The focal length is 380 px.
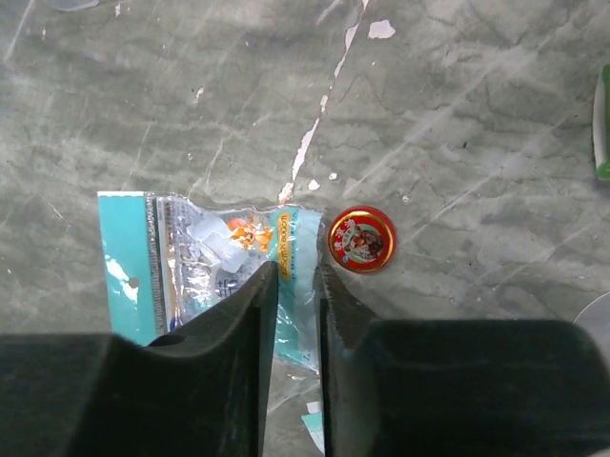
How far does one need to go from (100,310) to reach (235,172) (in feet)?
0.350

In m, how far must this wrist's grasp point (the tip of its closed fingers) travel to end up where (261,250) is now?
0.018

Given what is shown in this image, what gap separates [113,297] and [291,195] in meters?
0.095

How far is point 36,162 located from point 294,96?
0.427ft

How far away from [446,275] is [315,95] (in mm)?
85

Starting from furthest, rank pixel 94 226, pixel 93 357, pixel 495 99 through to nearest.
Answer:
pixel 94 226 > pixel 495 99 > pixel 93 357

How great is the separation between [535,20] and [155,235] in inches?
6.35

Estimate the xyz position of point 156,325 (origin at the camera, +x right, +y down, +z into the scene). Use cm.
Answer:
(-7.1, 4.5, 17.0)

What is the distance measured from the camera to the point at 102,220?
162 millimetres

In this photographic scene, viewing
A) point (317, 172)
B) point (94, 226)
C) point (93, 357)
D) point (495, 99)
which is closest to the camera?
point (93, 357)

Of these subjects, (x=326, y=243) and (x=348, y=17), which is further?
(x=326, y=243)

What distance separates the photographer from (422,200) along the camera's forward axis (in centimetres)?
14.0

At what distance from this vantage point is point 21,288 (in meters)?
0.199

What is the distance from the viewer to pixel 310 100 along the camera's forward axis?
141mm

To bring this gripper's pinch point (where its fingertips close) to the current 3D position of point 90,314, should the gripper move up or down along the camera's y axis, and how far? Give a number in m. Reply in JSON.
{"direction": "down", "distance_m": 0.029}

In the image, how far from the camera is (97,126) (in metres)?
0.164

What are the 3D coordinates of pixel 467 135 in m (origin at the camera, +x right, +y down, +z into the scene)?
(0.055, -0.032, 0.131)

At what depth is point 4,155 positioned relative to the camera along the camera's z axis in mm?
180

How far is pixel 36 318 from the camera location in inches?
7.94

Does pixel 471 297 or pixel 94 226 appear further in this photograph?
pixel 94 226

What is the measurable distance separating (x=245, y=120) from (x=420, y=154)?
0.069 m

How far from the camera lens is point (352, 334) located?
0.078 metres

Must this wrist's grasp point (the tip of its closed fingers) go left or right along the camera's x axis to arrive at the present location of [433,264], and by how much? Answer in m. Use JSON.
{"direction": "right", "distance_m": 0.050}

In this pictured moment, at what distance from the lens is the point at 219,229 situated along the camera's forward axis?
15.5 centimetres

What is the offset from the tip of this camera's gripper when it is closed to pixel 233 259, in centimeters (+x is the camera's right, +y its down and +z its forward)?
(-3.0, -0.3, 0.5)

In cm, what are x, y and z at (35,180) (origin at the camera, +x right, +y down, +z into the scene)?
(-13.4, -2.2, 17.9)

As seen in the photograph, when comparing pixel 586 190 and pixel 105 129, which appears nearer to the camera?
pixel 586 190
